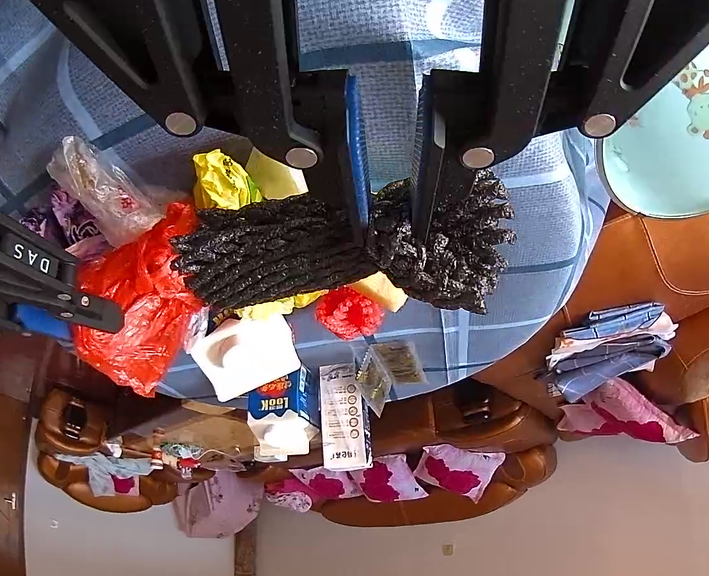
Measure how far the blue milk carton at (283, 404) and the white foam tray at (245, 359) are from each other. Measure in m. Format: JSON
{"answer_m": 0.212}

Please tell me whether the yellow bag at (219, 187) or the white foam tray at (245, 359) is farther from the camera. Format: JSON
{"answer": "white foam tray"}

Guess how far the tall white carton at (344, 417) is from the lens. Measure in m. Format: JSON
{"answer_m": 0.453}

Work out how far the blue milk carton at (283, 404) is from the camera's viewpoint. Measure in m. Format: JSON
{"answer_m": 0.453}

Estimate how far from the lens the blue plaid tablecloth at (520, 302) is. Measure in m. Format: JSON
{"answer_m": 0.358}

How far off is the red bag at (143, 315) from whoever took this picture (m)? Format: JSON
{"answer_m": 0.205}

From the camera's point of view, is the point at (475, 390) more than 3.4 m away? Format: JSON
{"answer": false}

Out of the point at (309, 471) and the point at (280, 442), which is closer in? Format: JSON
{"answer": "point at (280, 442)"}

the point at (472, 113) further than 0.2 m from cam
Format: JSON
{"answer": false}

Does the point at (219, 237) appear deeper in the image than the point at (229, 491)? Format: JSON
{"answer": false}

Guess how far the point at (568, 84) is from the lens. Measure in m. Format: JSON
{"answer_m": 0.062}

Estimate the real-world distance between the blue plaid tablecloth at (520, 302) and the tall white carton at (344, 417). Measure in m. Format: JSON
{"answer_m": 0.243}

